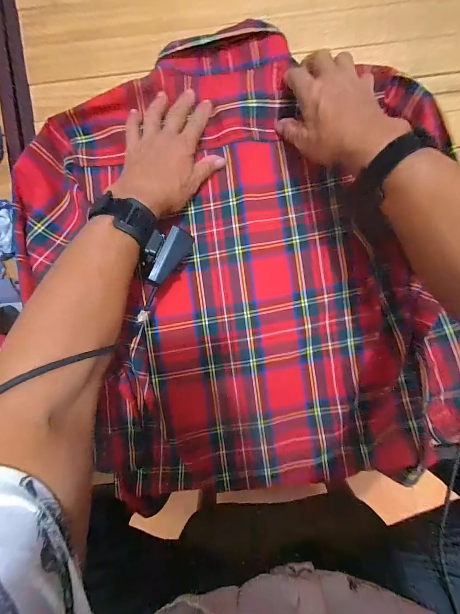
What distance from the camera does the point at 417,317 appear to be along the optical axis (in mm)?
341

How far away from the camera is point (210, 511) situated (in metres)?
0.464

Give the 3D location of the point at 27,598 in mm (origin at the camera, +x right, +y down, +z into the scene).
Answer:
(-94, 136, 119)

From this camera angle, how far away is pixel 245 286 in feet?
1.139

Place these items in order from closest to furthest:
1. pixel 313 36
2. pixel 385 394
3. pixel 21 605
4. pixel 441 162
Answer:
pixel 21 605, pixel 441 162, pixel 385 394, pixel 313 36

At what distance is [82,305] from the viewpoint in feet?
0.671

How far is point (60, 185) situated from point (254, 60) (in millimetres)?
303

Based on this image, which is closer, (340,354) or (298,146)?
(298,146)

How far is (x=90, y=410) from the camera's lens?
0.204 meters

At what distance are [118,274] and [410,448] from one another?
1.418 ft

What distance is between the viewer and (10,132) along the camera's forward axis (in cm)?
35.0

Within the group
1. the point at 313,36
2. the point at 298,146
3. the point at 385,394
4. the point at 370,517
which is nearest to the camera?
the point at 298,146

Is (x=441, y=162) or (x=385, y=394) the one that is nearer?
(x=441, y=162)

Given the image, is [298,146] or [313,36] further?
[313,36]

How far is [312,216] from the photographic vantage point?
35.2 centimetres

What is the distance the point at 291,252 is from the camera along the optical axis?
1.161 ft

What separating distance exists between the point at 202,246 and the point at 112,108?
21.0cm

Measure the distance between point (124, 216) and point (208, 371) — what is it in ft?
0.728

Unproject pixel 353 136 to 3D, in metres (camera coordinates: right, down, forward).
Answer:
(0.122, -0.168, 0.252)

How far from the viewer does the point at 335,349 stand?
1.165ft

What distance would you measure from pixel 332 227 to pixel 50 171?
0.384 meters

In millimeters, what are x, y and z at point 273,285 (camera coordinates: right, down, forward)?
(60, -29, 352)

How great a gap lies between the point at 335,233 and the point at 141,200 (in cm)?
25.4
